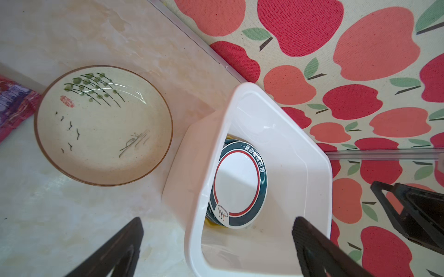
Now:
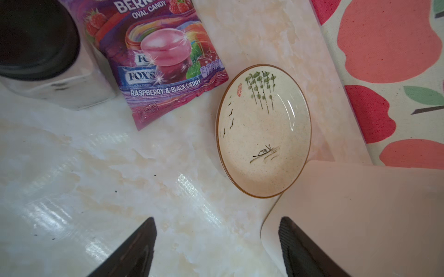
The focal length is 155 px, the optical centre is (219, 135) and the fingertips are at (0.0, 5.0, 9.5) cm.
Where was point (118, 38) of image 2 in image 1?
out of view
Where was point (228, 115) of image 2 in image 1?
[68, 129]
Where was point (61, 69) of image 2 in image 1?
out of view
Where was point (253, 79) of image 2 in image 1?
[78, 85]
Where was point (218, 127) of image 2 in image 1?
[49, 149]
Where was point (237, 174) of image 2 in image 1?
[105, 175]
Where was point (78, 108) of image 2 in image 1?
out of view
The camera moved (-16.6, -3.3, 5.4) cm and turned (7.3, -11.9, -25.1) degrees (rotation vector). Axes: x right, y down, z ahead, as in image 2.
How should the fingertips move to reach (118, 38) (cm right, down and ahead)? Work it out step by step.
Same point in image 1: out of view, so can't triangulate
Depth ≈ 13.9 cm
Right of the camera ≈ -9.0 cm
Down from the camera ≈ -8.2 cm
From the fingertips = (right, down, depth) - fingertips = (-9.0, -8.2, 13.9) - (0.0, 5.0, 9.5) = (-9.0, -13.2, 4.4) cm
Between the fingers? no
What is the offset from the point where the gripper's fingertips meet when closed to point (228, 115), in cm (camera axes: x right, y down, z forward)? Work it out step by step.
Same point in image 1: (68, 129)
Lens distortion: small
With the camera's turn undone = (68, 129) rotated by (-7.3, 11.9, 25.1) degrees = (132, 101)
Disparity in x = 132 - 228 = -96 px
Pixels from centre = 132 - 219 = -87 px
Depth = (focal length * move right - pixels from centre * move ahead) / disparity = (155 * (-16.6) - (-87) * 5.4) / (-96) = (-2573 - (-469.8)) / (-96) = -2103.2 / (-96) = 21.9 cm
Right of the camera = (x - centre x) * depth / focal length = (228 - 219) * 21.9 / 155 = 1.3 cm
Down from the camera = (y - centre y) * depth / focal length = (115 - 135) * 21.9 / 155 = -2.8 cm
From the fingertips = (right, down, depth) - fingertips = (1.3, -2.8, 21.9) - (0.0, 5.0, 9.5) = (1.3, -7.8, 12.4) cm
Between the fingers? no
